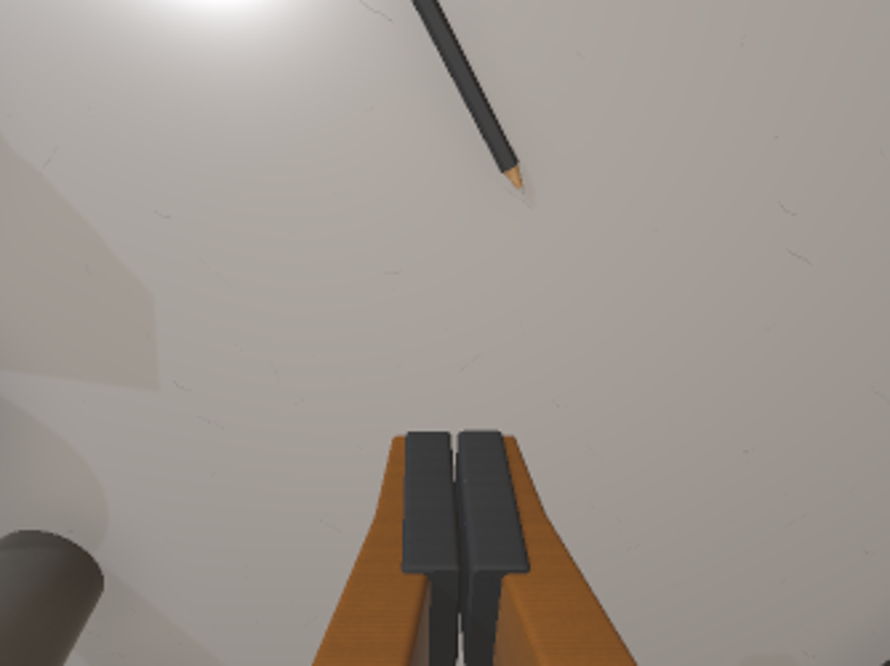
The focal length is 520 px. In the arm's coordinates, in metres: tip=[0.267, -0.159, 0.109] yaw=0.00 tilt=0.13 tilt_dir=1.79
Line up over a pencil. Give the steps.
Pencil: at (433, 17)
Spot straight below the gripper: (443, 288)
Offset right in the picture ~ -0.004 m
Offset up in the picture ~ 0.093 m
Picture right, in the arm's axes = (cos(yaw), sin(yaw)) = (cos(0.00), sin(0.00)) = (1.000, 0.000)
Picture up, in the arm's axes = (-sin(yaw), cos(yaw)) = (0.000, 1.000)
Move = offset right * picture right + offset up * picture up = -0.004 * (1.000, 0.000) + 0.093 * (0.000, 1.000) = (-0.004, 0.093) m
Target = tip + move = (0.267, -0.159) + (-0.004, 0.093) = (0.263, -0.066) m
Distance to move = sqrt((-0.004)**2 + 0.093**2) = 0.093 m
Lined up before moving (within 0.02 m)? 0.093 >= 0.02, so no
